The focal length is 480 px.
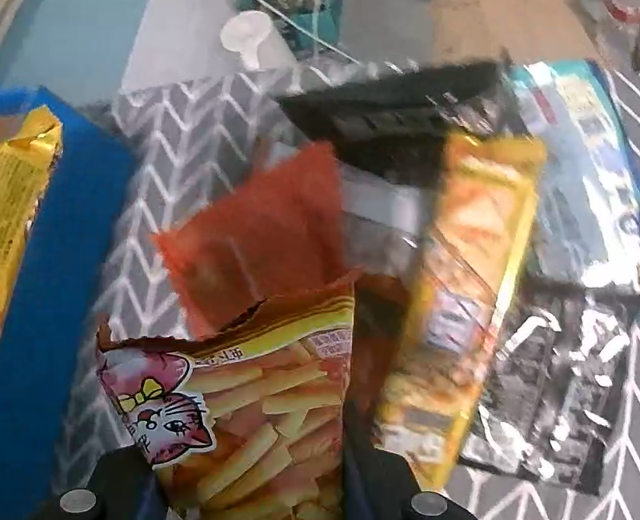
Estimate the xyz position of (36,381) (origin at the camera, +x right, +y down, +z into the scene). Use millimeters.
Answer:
(-182, 78, 264)

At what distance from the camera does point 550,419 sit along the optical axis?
193 millimetres

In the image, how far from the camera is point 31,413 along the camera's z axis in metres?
0.261

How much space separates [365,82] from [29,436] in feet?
0.962

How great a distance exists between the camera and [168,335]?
0.289 metres

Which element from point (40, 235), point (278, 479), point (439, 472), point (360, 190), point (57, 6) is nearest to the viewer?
point (278, 479)

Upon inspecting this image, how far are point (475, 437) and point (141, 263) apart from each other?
236 mm

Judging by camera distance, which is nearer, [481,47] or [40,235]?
[40,235]

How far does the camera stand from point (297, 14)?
1072 mm

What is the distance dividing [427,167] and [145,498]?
182 millimetres

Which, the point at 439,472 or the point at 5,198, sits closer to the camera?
the point at 5,198

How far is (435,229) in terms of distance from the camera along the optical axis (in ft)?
0.626

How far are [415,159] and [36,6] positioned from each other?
2.057 feet

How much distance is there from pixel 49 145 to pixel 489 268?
0.190 meters

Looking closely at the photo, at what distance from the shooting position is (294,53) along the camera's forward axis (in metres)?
1.107

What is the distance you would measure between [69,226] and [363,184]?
19.1cm

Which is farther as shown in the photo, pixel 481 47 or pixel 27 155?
pixel 481 47

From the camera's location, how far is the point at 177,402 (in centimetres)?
9.0

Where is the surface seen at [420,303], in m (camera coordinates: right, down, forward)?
(0.041, 0.017, 0.192)

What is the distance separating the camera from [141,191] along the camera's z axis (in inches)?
12.89

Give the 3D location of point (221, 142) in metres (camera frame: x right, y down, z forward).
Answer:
(-0.066, -0.082, 0.318)

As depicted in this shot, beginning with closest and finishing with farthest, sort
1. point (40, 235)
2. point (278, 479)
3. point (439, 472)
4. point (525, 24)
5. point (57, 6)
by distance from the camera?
point (278, 479), point (439, 472), point (40, 235), point (57, 6), point (525, 24)

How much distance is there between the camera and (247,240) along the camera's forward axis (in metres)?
0.219
